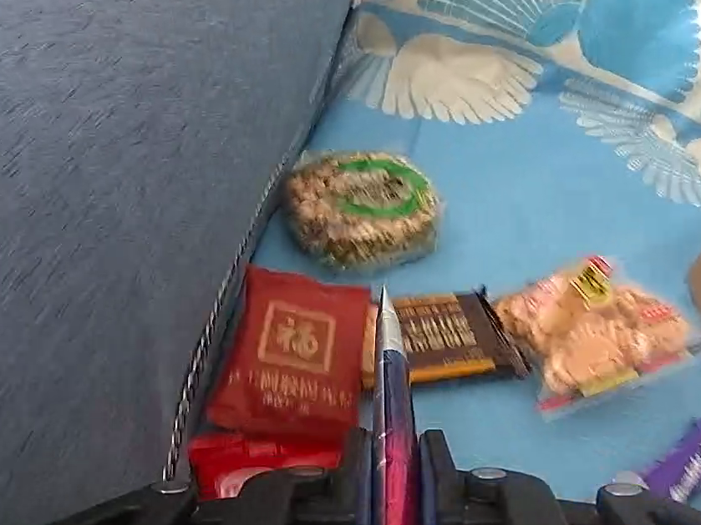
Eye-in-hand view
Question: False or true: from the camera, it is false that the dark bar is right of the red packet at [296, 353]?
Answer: false

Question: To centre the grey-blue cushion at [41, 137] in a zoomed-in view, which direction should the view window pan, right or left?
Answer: left

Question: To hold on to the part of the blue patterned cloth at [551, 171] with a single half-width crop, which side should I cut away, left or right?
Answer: left

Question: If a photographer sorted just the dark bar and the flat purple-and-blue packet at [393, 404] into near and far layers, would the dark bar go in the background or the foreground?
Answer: the background

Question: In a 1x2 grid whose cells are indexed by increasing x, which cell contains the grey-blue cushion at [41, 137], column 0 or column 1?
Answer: column 0

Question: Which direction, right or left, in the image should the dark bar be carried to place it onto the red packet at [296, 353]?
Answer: left

